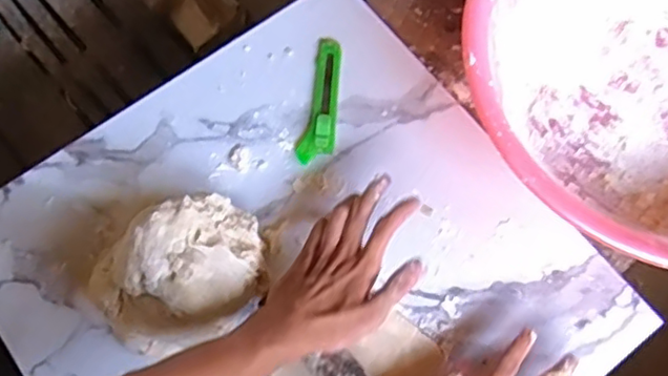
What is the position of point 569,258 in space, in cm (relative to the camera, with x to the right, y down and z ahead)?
(22.7, 6.8, 62.4)

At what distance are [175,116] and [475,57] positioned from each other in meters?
0.308

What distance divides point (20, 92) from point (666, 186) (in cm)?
100.4

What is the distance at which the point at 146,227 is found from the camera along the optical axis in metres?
0.545

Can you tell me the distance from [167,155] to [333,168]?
6.66 inches

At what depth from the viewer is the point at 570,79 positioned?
69.5 cm

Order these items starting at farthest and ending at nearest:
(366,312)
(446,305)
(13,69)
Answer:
(13,69) → (446,305) → (366,312)

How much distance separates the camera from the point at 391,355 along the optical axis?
23.09 inches

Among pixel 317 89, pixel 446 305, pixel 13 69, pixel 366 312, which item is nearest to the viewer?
pixel 366 312

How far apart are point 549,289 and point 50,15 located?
0.987 m

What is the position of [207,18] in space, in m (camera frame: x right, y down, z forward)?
(-0.223, -0.298, 1.140)

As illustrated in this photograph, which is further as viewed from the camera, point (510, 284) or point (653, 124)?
point (653, 124)

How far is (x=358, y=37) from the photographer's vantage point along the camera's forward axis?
0.709 metres

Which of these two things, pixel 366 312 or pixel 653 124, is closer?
pixel 366 312

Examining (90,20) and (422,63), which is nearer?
(422,63)

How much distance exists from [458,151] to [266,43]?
9.34 inches

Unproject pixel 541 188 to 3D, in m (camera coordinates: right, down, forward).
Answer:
(0.175, 0.000, 0.546)

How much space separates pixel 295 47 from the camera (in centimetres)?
70.1

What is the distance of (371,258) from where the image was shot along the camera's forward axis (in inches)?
21.76

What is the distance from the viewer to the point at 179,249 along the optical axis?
1.793ft

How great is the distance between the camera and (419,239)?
2.064 ft

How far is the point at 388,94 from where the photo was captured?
685 millimetres

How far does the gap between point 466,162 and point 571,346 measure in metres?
0.201
